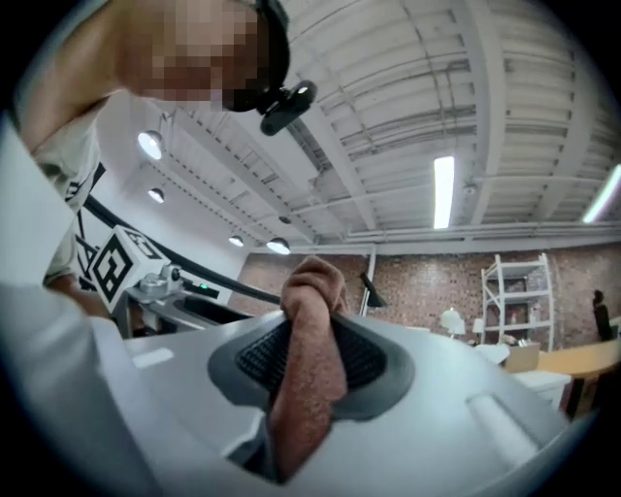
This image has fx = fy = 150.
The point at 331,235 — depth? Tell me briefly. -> Close to 13.9 ft.
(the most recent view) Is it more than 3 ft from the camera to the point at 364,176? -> yes
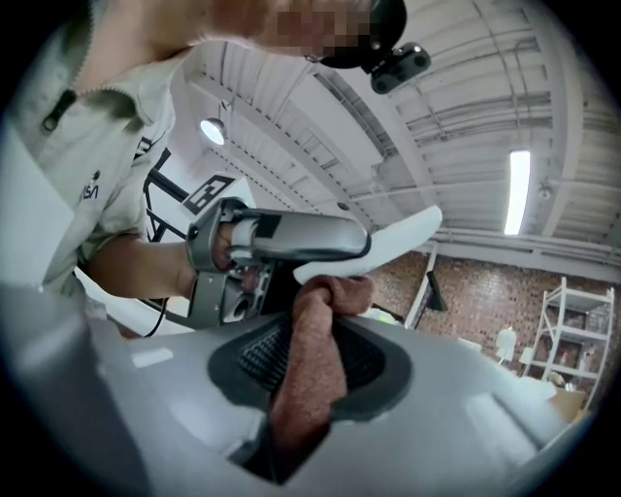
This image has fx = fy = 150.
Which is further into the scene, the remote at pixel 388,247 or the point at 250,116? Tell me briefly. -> Probably the point at 250,116.
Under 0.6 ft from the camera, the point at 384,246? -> yes
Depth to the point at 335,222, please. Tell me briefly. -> Somewhere near 0.3 ft.
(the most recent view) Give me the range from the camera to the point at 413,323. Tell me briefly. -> It's about 6.8 ft away.
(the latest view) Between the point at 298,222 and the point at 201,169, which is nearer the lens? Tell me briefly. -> Pretty sure it's the point at 298,222.
